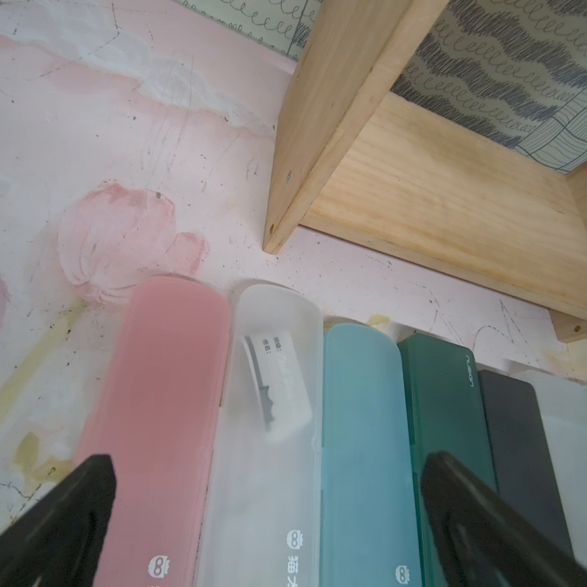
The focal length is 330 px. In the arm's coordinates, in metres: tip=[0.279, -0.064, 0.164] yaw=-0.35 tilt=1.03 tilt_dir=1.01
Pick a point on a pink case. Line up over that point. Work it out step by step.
Pink case: at (152, 418)
Going straight down, the gripper lands at: (198, 481)
Offset right in the picture ≈ -0.033 m
Offset up in the picture ≈ 0.033 m
Picture right, in the arm's axes = (cos(yaw), sin(yaw)) = (cos(-0.35), sin(-0.35)) = (0.939, -0.343)
Picture up, in the arm's axes = (-sin(yaw), cos(yaw)) = (0.343, 0.939)
Move = offset right × picture right + offset up × picture up = -0.033 × (0.939, -0.343) + 0.033 × (0.343, 0.939) = (-0.020, 0.042) m
New position = tip + move = (0.279, -0.064) + (-0.020, 0.042) = (0.259, -0.022) m
Length of the move = √((-0.020)² + 0.042²) = 0.047 m
Already lined up (within 0.02 m)? 0.047 ≥ 0.02, so no
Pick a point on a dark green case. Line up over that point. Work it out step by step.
Dark green case: at (439, 368)
Going straight down, the gripper lands at: (198, 481)
Offset right in the picture ≈ 0.203 m
Offset up in the picture ≈ 0.083 m
Picture right, in the arm's axes = (cos(yaw), sin(yaw)) = (cos(-0.35), sin(-0.35)) = (0.939, -0.343)
Picture up, in the arm's axes = (-sin(yaw), cos(yaw)) = (0.343, 0.939)
Move = offset right × picture right + offset up × picture up = 0.203 × (0.939, -0.343) + 0.083 × (0.343, 0.939) = (0.219, 0.008) m
New position = tip + move = (0.279, -0.064) + (0.219, 0.008) = (0.498, -0.056) m
Length of the move = √(0.219² + 0.008²) = 0.219 m
Already lined up (within 0.02 m)? 0.219 ≥ 0.02, so no
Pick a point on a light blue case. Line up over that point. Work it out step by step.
Light blue case: at (368, 498)
Going straight down, the gripper lands at: (198, 481)
Offset right in the picture ≈ 0.121 m
Offset up in the picture ≈ -0.010 m
Picture right, in the arm's axes = (cos(yaw), sin(yaw)) = (cos(-0.35), sin(-0.35)) = (0.939, -0.343)
Picture up, in the arm's axes = (-sin(yaw), cos(yaw)) = (0.343, 0.939)
Move = offset right × picture right + offset up × picture up = 0.121 × (0.939, -0.343) + (-0.010) × (0.343, 0.939) = (0.110, -0.051) m
New position = tip + move = (0.279, -0.064) + (0.110, -0.051) = (0.389, -0.115) m
Length of the move = √(0.110² + (-0.051)²) = 0.121 m
Already lined up (within 0.02 m)? 0.121 ≥ 0.02, so no
